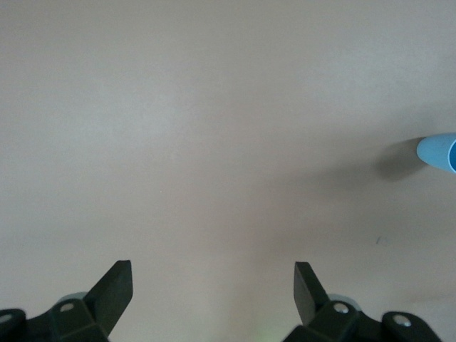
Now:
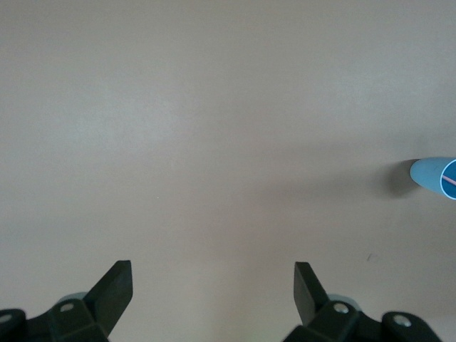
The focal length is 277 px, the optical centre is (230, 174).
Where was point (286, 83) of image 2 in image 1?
[282, 67]
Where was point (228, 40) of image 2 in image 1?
[221, 27]
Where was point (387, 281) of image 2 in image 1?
[398, 262]
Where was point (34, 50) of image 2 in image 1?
[28, 51]
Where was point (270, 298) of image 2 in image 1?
[279, 286]
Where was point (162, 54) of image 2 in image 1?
[155, 46]
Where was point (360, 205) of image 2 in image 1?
[366, 187]
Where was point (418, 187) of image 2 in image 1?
[425, 165]
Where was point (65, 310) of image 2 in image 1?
on the gripper
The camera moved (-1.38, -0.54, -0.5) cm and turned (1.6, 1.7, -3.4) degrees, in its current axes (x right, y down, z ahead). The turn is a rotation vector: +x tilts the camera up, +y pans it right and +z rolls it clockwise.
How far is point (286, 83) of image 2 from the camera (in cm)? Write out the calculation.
Same point in image 1: (282, 67)
Lens distortion: small
Without the rotation = (282, 67) rotated by (-1.6, -1.7, 3.4) degrees = (279, 79)
Disparity in x = 279 - 286 = -7 px, too small to triangulate
Depth ≈ 56.7 cm
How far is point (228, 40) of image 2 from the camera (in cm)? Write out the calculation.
Same point in image 1: (221, 27)
Lens distortion: small
Without the rotation = (221, 27) rotated by (-1.6, -1.7, 3.4) degrees = (221, 36)
Disparity in x = 221 - 228 = -7 px, too small to triangulate
Depth ≈ 55.2 cm
